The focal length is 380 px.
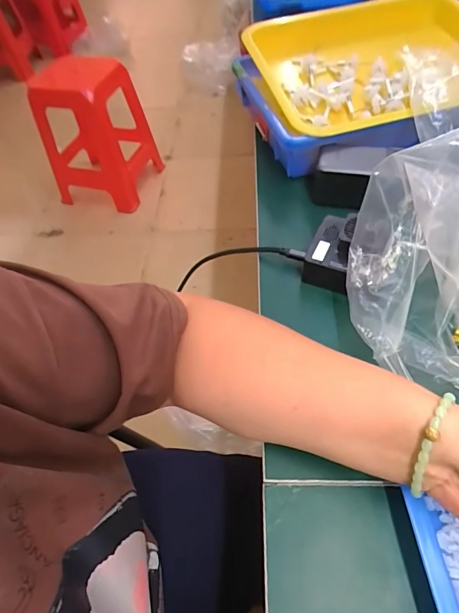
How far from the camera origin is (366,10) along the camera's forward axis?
1.883 feet

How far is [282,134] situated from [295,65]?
0.187 m

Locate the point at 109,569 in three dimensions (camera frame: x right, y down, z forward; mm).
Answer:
(-80, 175, 255)

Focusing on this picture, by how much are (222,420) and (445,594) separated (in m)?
0.175

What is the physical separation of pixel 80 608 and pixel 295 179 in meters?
0.472

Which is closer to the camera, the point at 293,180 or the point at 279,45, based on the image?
the point at 293,180

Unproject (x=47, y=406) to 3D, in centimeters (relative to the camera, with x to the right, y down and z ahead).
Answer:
(-10.6, 5.8, 22.2)

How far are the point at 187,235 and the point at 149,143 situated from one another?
481mm

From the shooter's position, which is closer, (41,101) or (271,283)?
(271,283)

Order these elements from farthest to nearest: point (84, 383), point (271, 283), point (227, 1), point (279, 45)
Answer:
1. point (227, 1)
2. point (279, 45)
3. point (271, 283)
4. point (84, 383)

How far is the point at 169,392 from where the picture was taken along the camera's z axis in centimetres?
30.3

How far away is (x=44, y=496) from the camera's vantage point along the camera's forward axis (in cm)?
22.4

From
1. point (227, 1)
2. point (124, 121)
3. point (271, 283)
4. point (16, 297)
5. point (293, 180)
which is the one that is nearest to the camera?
point (16, 297)

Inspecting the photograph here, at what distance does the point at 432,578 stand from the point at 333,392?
13.2 centimetres

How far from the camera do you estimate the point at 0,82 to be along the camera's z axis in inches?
86.38

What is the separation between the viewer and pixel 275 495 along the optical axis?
280 mm

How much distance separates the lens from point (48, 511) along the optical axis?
22.8cm

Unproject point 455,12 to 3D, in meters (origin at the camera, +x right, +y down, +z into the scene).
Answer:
(0.330, -0.428, 0.558)

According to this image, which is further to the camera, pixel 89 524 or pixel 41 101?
pixel 41 101

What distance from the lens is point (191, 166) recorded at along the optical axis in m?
1.677

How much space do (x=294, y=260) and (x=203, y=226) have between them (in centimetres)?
114.4

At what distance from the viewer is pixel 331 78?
1.683ft

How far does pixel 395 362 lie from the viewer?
278mm
